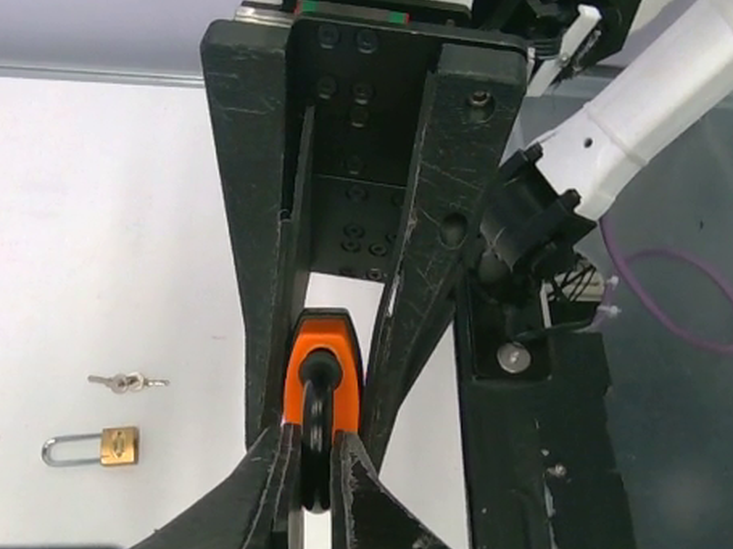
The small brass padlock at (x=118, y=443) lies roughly 396 millimetres from the fingertips.
